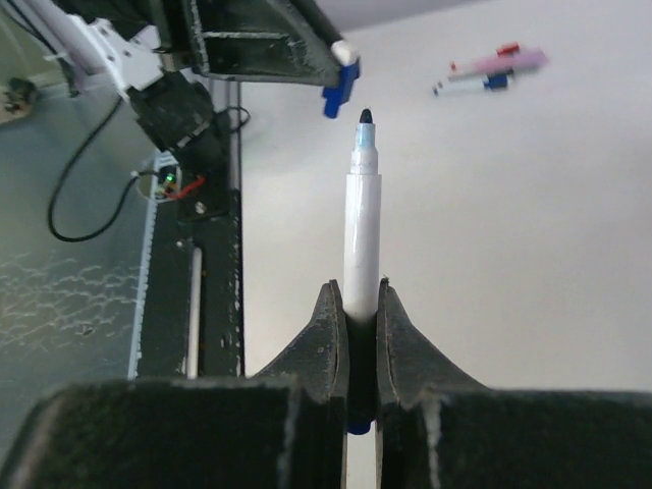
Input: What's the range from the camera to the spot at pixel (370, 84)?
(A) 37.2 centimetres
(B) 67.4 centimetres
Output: (B) 67.4 centimetres
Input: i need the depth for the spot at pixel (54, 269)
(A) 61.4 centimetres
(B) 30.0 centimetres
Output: (A) 61.4 centimetres
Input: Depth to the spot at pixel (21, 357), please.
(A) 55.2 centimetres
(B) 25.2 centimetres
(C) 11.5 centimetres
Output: (A) 55.2 centimetres
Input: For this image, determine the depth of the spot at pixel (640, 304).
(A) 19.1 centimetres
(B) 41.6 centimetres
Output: (B) 41.6 centimetres
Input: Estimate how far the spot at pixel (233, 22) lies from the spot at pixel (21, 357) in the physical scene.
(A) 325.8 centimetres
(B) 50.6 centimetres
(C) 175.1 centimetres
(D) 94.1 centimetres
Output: (B) 50.6 centimetres
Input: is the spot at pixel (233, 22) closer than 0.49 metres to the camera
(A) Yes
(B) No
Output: (A) Yes
